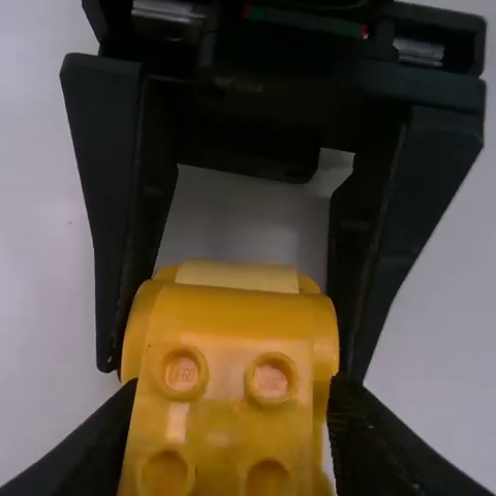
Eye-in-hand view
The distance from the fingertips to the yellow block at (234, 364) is 0.7 in.
